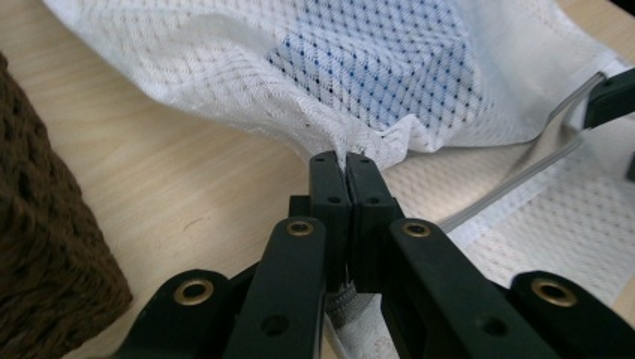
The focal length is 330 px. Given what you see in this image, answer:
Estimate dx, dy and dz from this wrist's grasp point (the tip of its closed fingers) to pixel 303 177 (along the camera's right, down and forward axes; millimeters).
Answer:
(-17, -8, 58)

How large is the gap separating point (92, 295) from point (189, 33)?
115 mm

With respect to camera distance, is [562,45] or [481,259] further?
[562,45]

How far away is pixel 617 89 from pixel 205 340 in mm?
192

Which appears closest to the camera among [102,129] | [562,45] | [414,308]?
[414,308]

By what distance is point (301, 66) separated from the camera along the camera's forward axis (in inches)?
6.47

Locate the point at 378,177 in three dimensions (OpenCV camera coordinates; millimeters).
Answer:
(19, -1, 100)

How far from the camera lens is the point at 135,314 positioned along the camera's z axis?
0.411ft

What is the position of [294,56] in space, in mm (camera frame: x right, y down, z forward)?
(-11, -62, 164)

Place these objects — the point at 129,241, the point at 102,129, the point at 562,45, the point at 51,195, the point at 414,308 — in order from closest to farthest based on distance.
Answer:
the point at 414,308 < the point at 51,195 < the point at 129,241 < the point at 102,129 < the point at 562,45

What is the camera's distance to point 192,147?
6.49 inches

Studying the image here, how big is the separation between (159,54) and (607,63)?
329 mm

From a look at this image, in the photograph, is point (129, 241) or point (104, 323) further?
point (129, 241)

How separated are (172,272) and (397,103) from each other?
0.461ft

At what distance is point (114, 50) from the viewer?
5.79 inches

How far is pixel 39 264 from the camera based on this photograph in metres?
0.070

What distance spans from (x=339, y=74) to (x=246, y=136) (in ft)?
0.195

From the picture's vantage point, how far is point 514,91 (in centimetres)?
22.9

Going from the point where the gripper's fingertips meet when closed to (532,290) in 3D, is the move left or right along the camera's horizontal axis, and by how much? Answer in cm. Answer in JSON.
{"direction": "right", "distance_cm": 2.8}

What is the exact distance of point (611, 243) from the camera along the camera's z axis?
0.614ft

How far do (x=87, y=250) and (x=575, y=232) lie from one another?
0.238 m

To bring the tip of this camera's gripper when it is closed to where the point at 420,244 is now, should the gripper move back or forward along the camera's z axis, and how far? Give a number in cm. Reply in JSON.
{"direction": "back", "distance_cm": 4.4}

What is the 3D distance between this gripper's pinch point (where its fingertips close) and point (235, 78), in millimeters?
71

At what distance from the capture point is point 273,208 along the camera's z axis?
158 millimetres

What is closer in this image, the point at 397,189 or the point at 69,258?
the point at 69,258

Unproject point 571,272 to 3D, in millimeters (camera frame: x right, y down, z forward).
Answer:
(137, 51, 173)

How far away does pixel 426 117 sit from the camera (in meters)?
0.184
